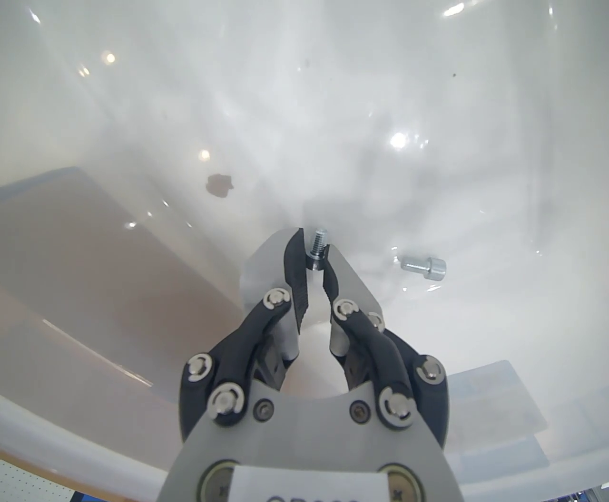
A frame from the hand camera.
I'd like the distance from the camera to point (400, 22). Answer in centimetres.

About 9.8 centimetres from the camera.

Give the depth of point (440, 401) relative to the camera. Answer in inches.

Around 2.5 inches.

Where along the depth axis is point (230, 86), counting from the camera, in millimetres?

Point (230, 86) sits about 118 millimetres away.

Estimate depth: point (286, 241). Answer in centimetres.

Maybe 12.3 centimetres.

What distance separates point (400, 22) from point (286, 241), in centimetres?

The distance is about 11.8 centimetres.

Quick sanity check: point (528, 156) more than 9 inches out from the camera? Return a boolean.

false

